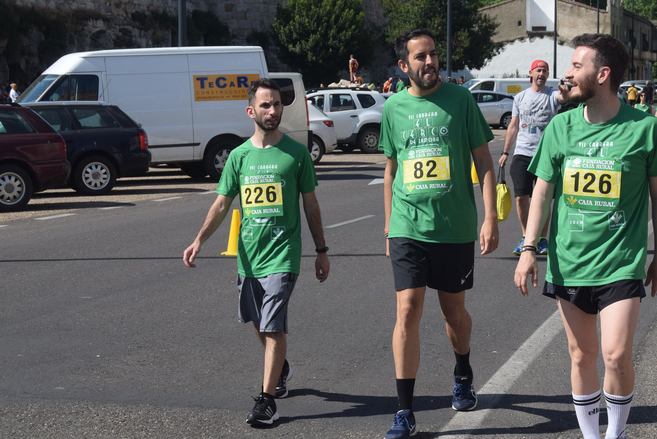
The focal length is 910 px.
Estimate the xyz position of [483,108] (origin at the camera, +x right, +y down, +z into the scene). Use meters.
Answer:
(6.02, -4.30, 35.10)

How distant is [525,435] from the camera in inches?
160

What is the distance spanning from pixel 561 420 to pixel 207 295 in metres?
3.78

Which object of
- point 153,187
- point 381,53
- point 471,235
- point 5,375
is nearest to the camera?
point 471,235

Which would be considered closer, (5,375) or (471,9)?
(5,375)

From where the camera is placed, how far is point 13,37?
32.7 m

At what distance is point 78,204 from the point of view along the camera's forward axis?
47.0 feet

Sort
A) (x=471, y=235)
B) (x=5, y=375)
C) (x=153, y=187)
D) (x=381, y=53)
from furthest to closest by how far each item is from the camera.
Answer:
(x=381, y=53), (x=153, y=187), (x=5, y=375), (x=471, y=235)

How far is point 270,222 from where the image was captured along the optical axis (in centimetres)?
441

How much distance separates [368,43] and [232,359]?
1600 inches

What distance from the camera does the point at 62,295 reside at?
24.6 feet

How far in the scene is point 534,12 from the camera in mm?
70829

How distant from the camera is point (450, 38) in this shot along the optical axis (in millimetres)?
36253

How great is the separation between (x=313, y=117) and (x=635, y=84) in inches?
1463

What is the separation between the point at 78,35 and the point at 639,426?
3507cm

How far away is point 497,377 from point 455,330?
770mm

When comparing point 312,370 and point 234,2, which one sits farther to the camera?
point 234,2

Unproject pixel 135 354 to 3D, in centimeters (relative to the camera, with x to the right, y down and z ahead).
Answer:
(-118, 83, 563)

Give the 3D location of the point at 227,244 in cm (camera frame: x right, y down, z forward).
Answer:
(-112, 28, 1011)

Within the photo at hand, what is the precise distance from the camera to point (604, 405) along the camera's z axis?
4418 mm

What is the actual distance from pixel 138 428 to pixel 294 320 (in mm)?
2305

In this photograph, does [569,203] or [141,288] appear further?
[141,288]

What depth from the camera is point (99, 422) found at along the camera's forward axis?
4394 millimetres
